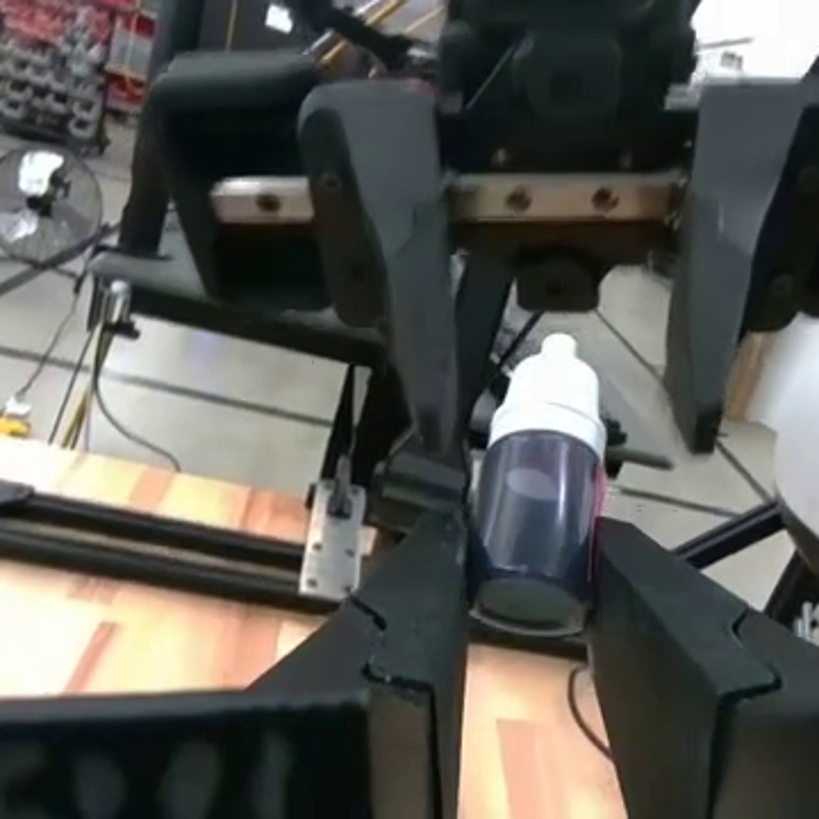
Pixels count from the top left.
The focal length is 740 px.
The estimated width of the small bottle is 17 mm.
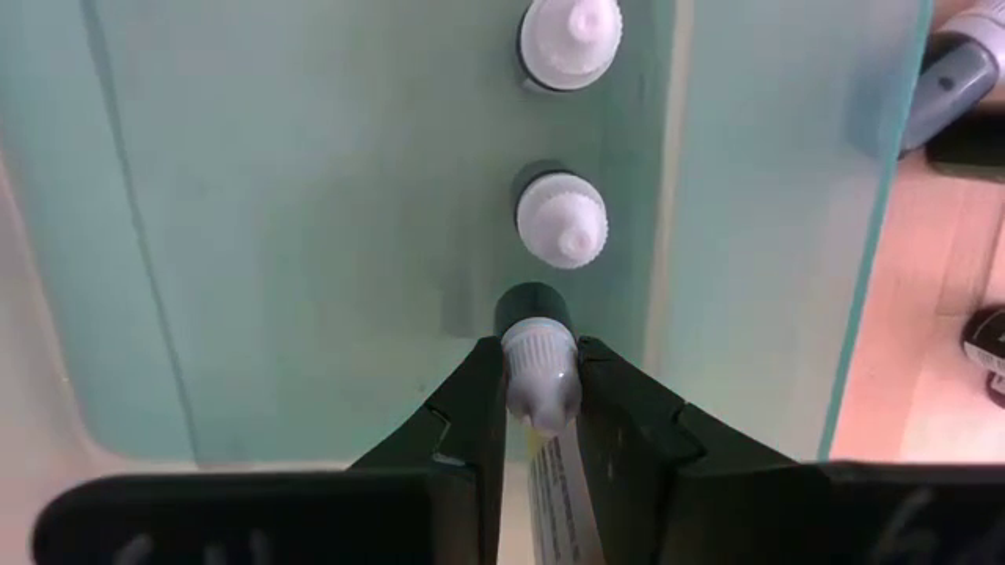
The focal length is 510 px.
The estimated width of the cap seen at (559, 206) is 17 mm.
